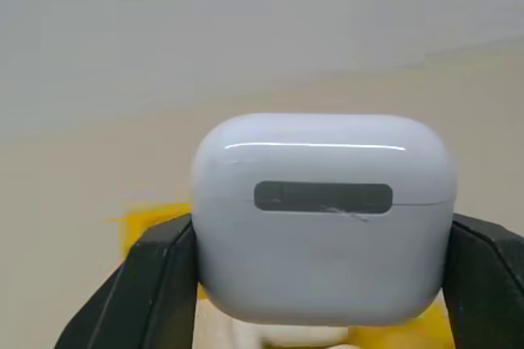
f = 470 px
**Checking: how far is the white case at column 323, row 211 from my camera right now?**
83 mm

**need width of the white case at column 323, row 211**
46 mm

